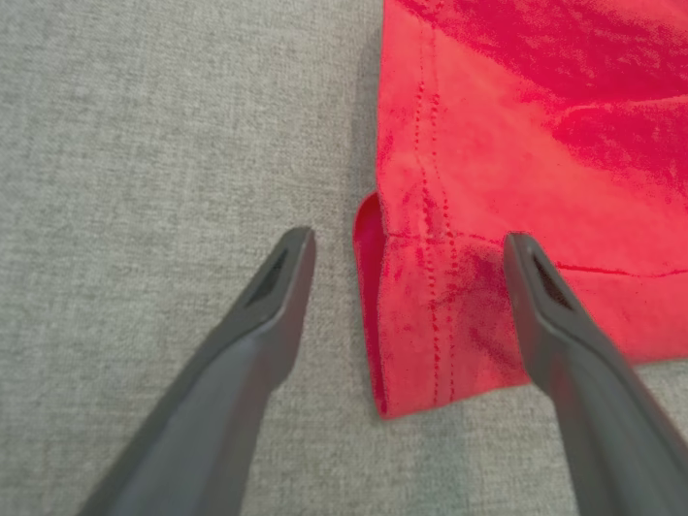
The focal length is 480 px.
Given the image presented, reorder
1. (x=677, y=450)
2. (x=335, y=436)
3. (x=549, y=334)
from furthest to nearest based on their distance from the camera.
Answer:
1. (x=335, y=436)
2. (x=549, y=334)
3. (x=677, y=450)

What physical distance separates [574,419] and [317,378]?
0.055 meters

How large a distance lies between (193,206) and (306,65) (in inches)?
2.27

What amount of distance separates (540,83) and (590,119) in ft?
0.067

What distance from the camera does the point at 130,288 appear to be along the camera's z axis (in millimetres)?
107

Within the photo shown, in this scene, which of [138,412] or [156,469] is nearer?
[156,469]

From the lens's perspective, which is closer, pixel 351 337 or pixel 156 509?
pixel 156 509

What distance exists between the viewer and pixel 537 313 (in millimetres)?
84

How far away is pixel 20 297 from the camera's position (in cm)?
10.1

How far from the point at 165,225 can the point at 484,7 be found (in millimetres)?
117

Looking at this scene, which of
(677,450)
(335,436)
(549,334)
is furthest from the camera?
(335,436)

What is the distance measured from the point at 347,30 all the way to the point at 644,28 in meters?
0.098

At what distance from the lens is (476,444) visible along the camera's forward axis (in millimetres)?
112

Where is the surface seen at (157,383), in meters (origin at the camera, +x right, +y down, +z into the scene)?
(-0.037, 0.025, 0.102)

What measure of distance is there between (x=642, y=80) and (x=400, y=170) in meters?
0.098

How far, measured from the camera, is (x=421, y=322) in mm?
113

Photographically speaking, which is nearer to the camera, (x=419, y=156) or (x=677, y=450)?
(x=677, y=450)

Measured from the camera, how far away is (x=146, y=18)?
13.5 cm

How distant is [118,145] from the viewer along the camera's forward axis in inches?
4.63

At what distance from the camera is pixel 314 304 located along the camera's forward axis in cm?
11.4

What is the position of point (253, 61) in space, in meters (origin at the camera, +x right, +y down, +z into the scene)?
(-0.026, -0.057, 0.138)

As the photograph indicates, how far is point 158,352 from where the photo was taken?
0.340ft

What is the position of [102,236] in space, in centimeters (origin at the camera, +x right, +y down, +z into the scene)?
(-5.2, -0.5, 10.9)
